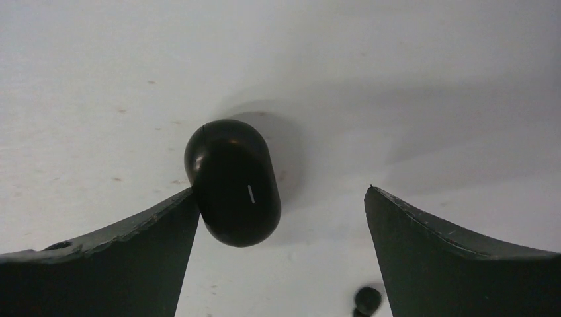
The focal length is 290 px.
State the distance between the gripper fingertips and the black earbud located at 228,166.
A) 0.036 m B) 0.026 m C) 0.072 m D) 0.051 m
=> A
